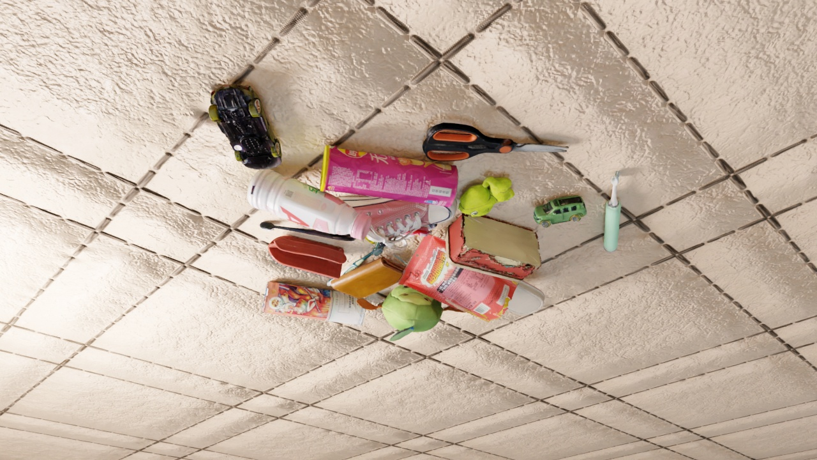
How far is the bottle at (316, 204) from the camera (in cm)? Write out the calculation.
Edges: (250, 183), (368, 231)
Physical size across the line of sight ≈ 20.3 cm
Size in pixels = √((368 − 250)² + (231 − 183)²) = 127 px
Focal length ≈ 590 px
Depth = focal length × physical size ÷ size in pixels = 590 × 20.3 ÷ 127 = 94.3 cm
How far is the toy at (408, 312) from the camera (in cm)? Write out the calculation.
Edges: (357, 300), (458, 311)
Physical size across the line of sight ≈ 20.8 cm
Size in pixels = √((458 − 357)² + (311 − 300)²) = 102 px
Depth = focal length × physical size ÷ size in pixels = 590 × 20.8 ÷ 102 = 120.3 cm
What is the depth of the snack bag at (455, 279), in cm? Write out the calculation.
Edges: (410, 258), (509, 301)
Physical size across the line of sight ≈ 20.6 cm
Size in pixels = √((509 − 410)² + (301 − 258)²) = 108 px
Depth = focal length × physical size ÷ size in pixels = 590 × 20.6 ÷ 108 = 112.5 cm
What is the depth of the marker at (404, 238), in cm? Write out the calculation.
Edges: (379, 243), (436, 225)
Physical size across the line of sight ≈ 11.2 cm
Size in pixels = √((436 − 379)² + (243 − 225)²) = 60 px
Depth = focal length × physical size ÷ size in pixels = 590 × 11.2 ÷ 60 = 110.1 cm
